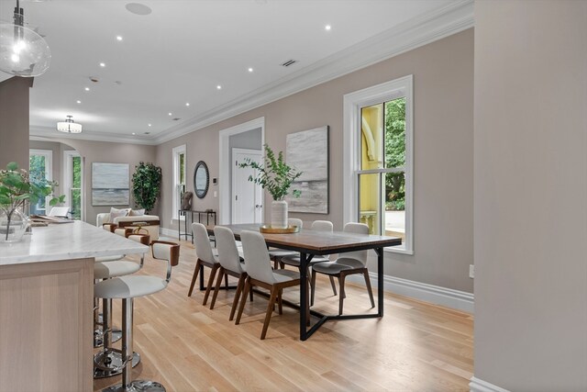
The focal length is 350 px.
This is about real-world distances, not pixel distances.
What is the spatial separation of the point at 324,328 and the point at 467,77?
263cm

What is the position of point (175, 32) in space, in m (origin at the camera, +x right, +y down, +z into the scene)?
(-1.30, -1.80, 3.90)

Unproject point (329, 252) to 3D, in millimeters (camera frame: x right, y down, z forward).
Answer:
(263, 413, 2570)

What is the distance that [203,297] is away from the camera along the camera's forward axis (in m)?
3.83

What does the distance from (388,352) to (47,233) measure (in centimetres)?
239

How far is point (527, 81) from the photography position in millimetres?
1612

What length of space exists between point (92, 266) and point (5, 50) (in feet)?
5.99

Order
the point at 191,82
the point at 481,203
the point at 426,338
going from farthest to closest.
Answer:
the point at 191,82
the point at 426,338
the point at 481,203

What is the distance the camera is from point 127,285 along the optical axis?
1.86 m

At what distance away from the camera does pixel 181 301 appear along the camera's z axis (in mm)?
3676

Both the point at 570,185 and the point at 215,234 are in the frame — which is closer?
the point at 570,185

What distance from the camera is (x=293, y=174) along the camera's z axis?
532 cm

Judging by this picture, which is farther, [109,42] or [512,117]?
[109,42]

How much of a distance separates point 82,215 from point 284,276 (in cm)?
929

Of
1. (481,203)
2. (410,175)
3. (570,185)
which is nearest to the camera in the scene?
(570,185)

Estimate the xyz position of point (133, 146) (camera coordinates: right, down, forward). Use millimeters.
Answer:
(-4727, -1463, 10453)

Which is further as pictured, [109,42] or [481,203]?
[109,42]

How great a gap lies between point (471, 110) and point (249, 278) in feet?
8.28

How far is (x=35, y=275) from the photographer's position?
1477 mm

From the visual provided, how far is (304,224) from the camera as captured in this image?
5148mm

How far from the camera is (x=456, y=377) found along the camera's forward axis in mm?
2105

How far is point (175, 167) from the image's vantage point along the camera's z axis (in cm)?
962

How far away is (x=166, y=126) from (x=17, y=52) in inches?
270
